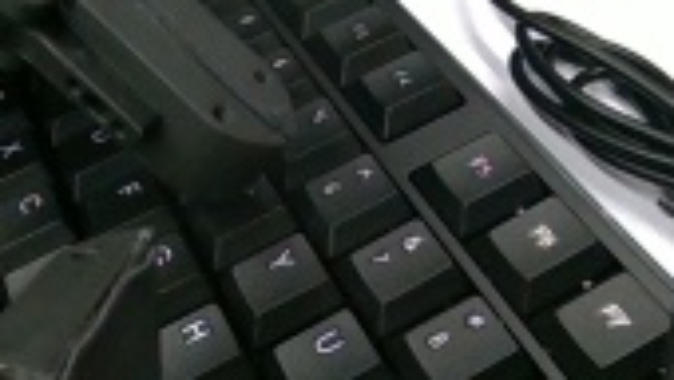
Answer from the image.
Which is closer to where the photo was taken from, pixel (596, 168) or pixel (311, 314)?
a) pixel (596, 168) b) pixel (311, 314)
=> b) pixel (311, 314)
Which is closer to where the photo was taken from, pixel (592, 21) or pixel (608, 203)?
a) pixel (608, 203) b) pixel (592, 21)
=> a) pixel (608, 203)
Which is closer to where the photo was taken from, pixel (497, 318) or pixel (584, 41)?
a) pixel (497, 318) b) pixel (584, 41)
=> a) pixel (497, 318)
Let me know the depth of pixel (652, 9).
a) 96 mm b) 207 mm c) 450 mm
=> b) 207 mm
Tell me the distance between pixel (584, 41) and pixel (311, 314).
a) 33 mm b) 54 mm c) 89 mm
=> c) 89 mm
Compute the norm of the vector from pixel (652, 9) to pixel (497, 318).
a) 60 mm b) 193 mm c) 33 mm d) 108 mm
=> d) 108 mm
